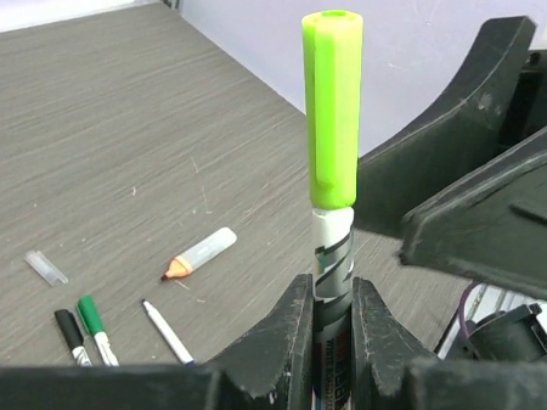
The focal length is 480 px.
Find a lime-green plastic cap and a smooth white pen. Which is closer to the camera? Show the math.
Lime-green plastic cap: pixel (333, 31), depth ≈ 9.2 cm
Smooth white pen: pixel (153, 313), depth ≈ 47.1 cm
Compare the depths: 9.2 < 47.1
Closer to the camera: lime-green plastic cap
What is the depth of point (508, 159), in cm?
13.3
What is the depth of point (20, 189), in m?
0.501
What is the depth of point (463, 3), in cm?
63.6
